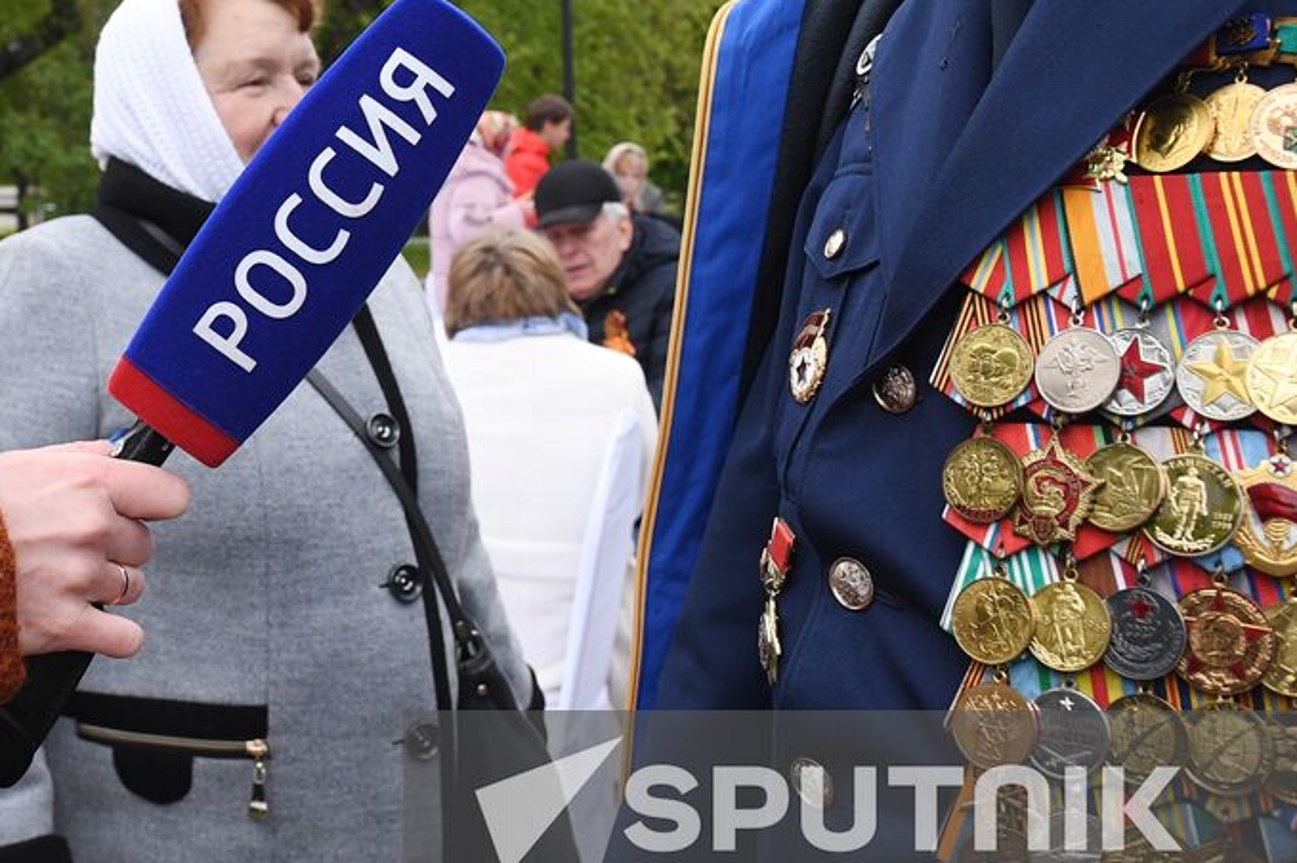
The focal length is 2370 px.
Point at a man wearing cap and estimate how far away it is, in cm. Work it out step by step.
Position in the image: (610, 262)
Opposite edges: (562, 163), (659, 401)
Size in the image = √((659 - 562)² + (401 - 163)²) = 257 px
Actual size ≈ 41.5 cm
Distance from the camera = focal length × actual size / size in the image = 2370 × 41.5 / 257 = 382.7 cm
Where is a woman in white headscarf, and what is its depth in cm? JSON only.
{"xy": [235, 661], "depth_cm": 155.1}
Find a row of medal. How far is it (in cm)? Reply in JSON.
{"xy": [1168, 554], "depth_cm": 105.7}
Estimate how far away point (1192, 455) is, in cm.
105.3
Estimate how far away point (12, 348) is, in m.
1.59
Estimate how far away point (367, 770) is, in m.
1.57
